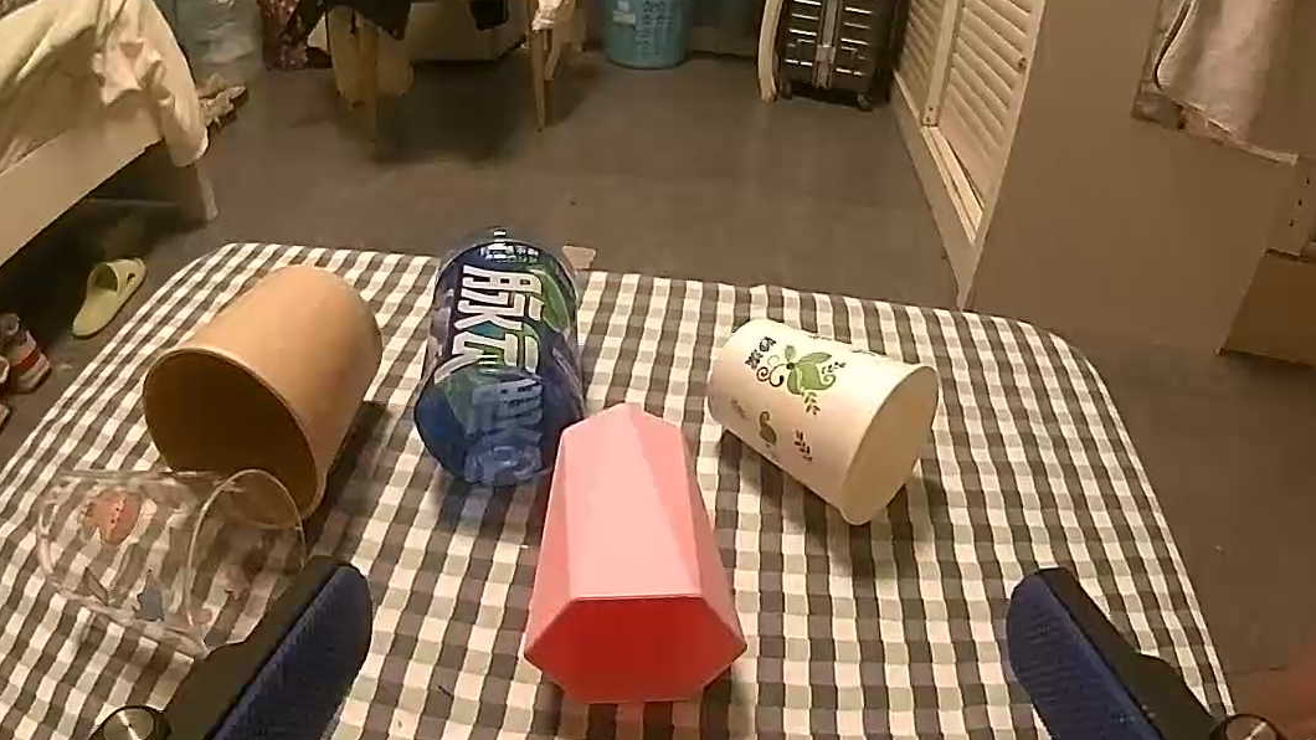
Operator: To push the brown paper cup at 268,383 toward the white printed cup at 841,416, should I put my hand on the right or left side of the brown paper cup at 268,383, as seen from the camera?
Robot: Left
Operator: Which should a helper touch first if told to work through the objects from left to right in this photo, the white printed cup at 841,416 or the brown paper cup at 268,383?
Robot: The brown paper cup
